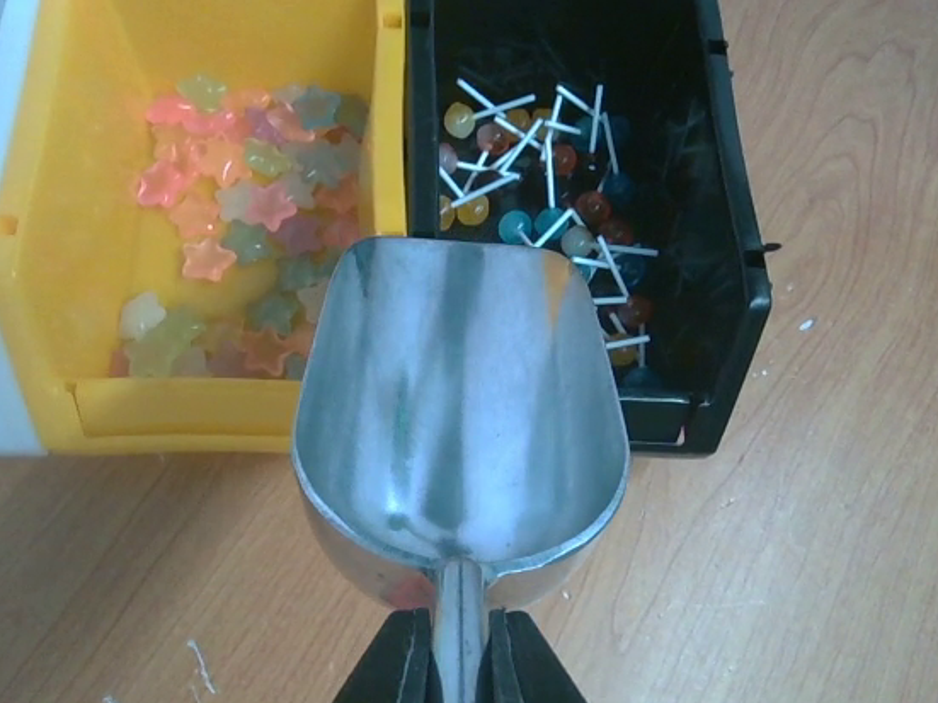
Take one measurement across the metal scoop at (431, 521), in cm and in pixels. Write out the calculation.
Physical span ~ 4.1 cm
Edges: (306, 499), (583, 548)
Apparent span = sqrt((583 - 306)**2 + (548 - 499)**2) = 281 px
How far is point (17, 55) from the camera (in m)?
0.210
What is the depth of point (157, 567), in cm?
24.6
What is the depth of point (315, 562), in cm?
25.3
